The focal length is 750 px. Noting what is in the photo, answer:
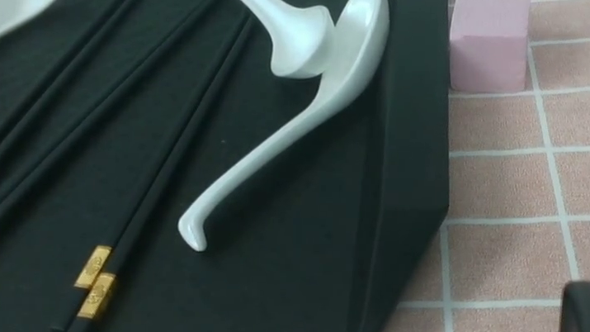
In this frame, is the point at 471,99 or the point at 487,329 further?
the point at 471,99

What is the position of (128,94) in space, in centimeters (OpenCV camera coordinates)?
(-9.2, -4.0, 42.7)

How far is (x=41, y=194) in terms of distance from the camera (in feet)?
1.253

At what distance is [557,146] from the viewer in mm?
342

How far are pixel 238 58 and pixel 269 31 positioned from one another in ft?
0.105

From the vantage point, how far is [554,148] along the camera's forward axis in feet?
1.120

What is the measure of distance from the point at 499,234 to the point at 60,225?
0.662ft

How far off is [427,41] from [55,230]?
0.646 feet

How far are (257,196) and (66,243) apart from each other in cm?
8.8

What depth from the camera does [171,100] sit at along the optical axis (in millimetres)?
415

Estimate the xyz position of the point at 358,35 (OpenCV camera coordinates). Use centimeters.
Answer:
(3.3, -6.7, 38.3)

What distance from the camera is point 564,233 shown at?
12.01 inches

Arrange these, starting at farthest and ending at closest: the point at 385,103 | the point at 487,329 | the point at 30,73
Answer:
the point at 30,73 → the point at 385,103 → the point at 487,329

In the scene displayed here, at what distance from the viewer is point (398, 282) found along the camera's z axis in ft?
0.908

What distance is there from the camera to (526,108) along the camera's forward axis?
1.197ft

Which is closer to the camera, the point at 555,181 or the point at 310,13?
the point at 555,181

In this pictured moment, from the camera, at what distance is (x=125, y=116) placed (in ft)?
1.355

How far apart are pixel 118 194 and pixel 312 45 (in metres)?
0.121

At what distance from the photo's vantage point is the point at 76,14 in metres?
0.496

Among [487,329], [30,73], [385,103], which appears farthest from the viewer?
[30,73]

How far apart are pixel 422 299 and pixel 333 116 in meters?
0.118

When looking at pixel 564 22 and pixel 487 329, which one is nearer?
pixel 487 329

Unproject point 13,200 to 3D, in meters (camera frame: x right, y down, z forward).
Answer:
(-0.133, 0.016, 0.375)
